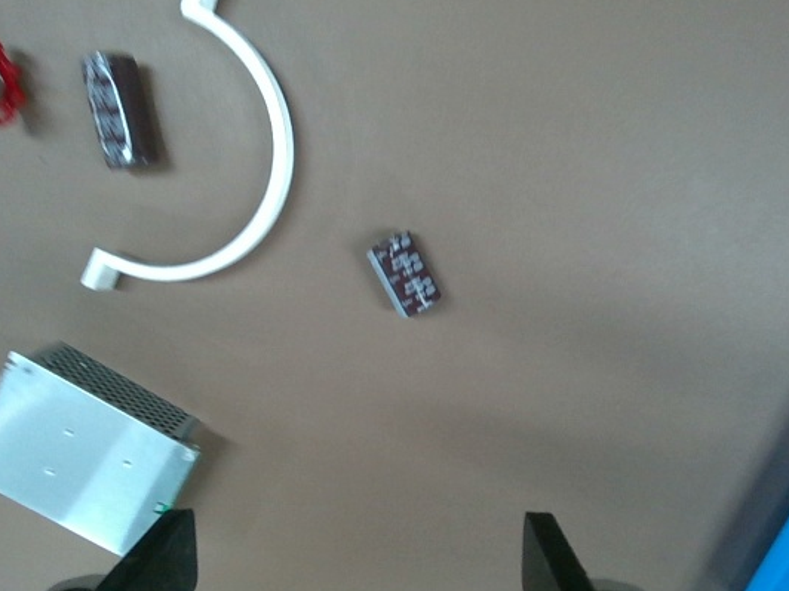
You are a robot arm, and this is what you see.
### If the white curved clip must leave the photo by the nearest side, which way does it travel, right or left?
left

### If I rotate the picture 270 degrees clockwise, is the gripper below or above the white curved clip?
above

